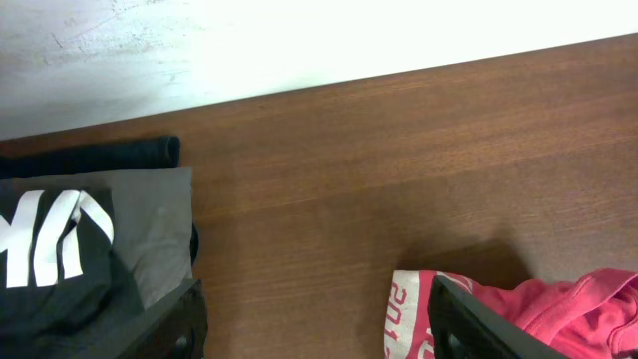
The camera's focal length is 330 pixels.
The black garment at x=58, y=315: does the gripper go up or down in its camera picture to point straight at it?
down
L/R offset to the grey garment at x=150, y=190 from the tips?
left by 0.166 meters
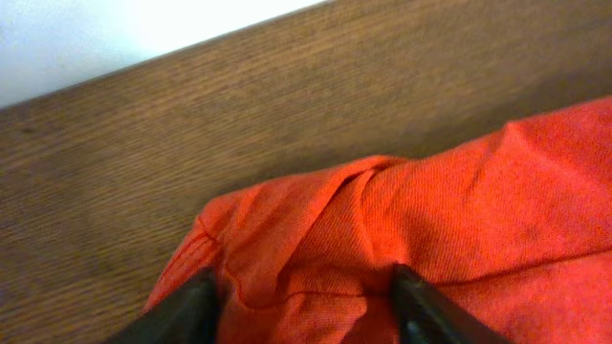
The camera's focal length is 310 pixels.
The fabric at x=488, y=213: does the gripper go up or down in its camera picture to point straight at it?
up
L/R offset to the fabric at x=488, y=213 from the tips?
right by 0.056 meters
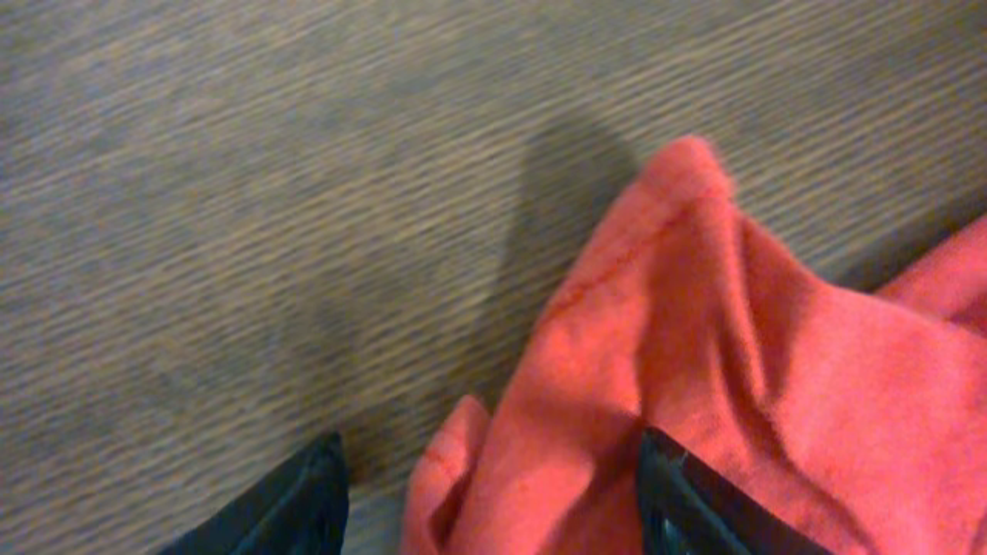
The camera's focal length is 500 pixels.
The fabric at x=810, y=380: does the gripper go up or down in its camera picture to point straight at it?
up
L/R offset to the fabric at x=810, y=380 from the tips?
right by 0.063 meters
